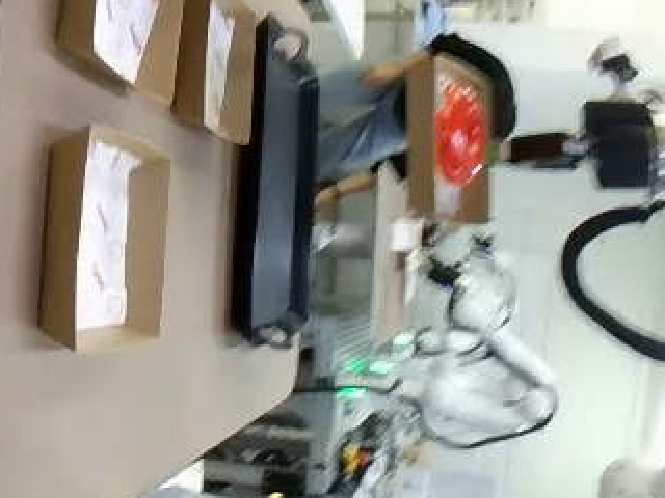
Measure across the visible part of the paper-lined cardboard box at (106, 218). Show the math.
Real span ~ 15.7 cm
Edges: (98, 350), (112, 129)
Span in the image = sqrt((112 - 98)**2 + (350 - 129)**2) = 221 px
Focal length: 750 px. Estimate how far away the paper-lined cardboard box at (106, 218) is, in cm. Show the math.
Distance from the camera = focal length * real span / span in the image = 750 * 15.7 / 221 = 53.3 cm
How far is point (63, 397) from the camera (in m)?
0.492
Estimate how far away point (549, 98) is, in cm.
439.5
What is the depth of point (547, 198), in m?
4.496
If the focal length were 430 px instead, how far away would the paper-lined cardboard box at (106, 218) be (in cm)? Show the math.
Distance from the camera = focal length * real span / span in the image = 430 * 15.7 / 221 = 30.5 cm
